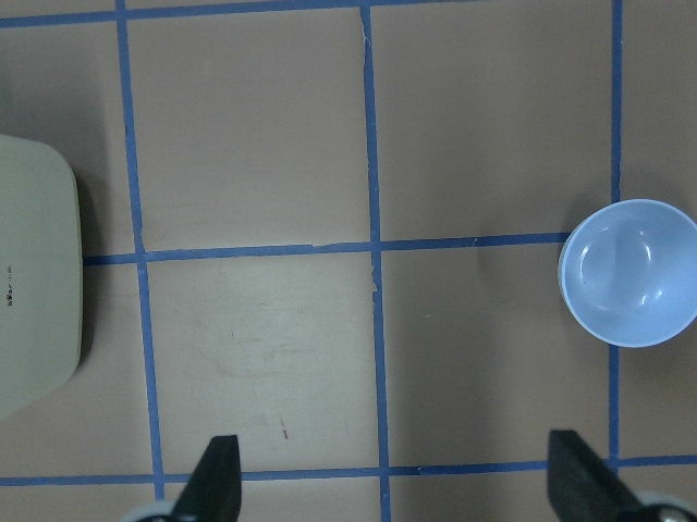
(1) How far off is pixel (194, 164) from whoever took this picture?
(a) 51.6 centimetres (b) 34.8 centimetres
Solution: a
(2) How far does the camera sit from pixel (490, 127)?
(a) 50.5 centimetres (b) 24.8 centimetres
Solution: a
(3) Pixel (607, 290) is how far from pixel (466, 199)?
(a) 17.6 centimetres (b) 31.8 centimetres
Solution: a
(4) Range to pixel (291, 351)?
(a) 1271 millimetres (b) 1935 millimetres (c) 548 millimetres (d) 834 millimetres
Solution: c
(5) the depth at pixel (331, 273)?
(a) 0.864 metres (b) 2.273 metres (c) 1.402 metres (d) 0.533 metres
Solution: d
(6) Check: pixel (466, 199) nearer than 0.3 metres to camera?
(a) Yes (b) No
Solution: b
